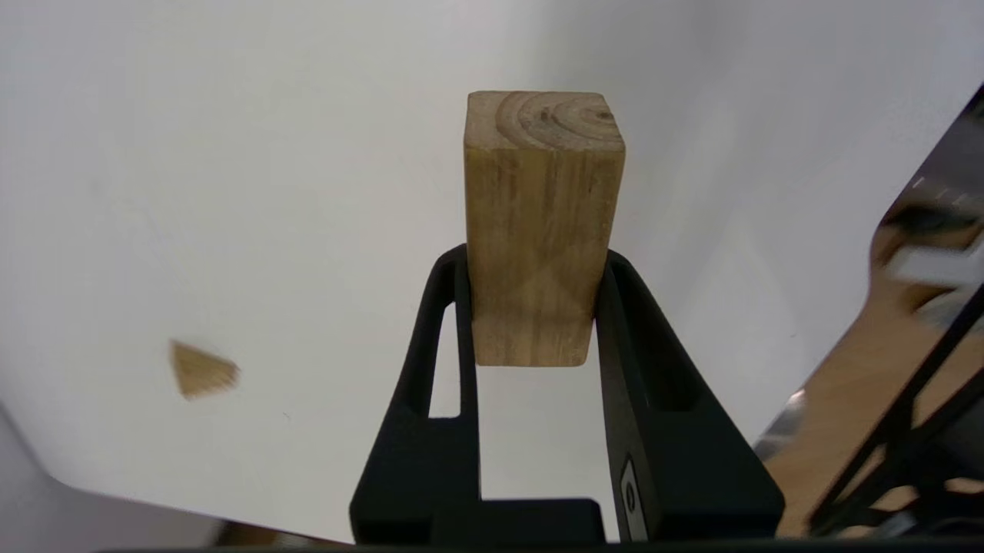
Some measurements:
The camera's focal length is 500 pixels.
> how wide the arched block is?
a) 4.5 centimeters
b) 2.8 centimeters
b
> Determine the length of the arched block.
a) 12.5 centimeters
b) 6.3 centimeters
b
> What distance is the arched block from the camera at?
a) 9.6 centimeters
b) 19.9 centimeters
a
